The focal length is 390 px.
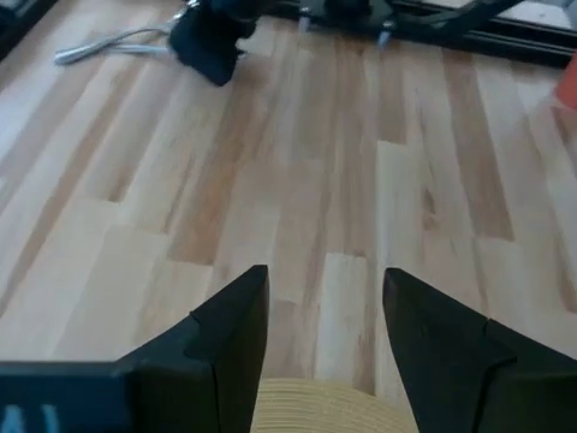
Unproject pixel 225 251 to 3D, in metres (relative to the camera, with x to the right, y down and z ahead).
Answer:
(-0.052, 0.030, 0.325)

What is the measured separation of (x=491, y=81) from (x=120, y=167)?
1.538 ft

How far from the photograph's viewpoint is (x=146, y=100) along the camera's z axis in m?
0.42

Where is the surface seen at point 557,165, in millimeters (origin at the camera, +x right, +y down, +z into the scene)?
(305, -58, 432)

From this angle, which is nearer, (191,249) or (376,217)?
(191,249)

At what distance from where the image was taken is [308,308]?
1.001 feet

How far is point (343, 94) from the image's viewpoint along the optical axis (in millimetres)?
459

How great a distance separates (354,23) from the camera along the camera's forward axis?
52.1cm

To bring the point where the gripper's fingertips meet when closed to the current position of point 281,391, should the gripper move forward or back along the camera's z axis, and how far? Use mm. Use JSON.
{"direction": "forward", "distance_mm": 159}

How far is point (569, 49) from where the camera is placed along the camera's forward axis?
0.55m

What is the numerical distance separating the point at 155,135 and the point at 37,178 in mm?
110

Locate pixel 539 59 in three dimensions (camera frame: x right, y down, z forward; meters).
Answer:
(0.359, -0.225, 0.545)

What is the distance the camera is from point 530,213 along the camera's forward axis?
1.268 feet

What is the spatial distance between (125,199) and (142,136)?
0.253 ft

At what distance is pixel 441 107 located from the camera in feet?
1.53

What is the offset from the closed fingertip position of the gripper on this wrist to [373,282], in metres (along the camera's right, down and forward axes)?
(0.058, 0.035, 0.215)

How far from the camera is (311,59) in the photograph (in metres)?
0.49

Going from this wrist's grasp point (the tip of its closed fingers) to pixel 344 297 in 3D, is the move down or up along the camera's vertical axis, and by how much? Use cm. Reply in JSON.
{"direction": "down", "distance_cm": 4.5}

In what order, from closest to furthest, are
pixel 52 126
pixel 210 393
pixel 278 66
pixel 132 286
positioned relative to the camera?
pixel 210 393 < pixel 132 286 < pixel 52 126 < pixel 278 66

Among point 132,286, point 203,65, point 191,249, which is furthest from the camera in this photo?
point 203,65

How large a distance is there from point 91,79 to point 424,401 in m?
0.46

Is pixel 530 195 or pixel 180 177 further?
pixel 530 195

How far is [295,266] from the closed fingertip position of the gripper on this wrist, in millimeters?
217

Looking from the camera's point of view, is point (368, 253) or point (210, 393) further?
point (368, 253)

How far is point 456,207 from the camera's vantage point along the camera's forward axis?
380 millimetres

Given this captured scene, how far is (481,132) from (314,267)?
0.28 meters
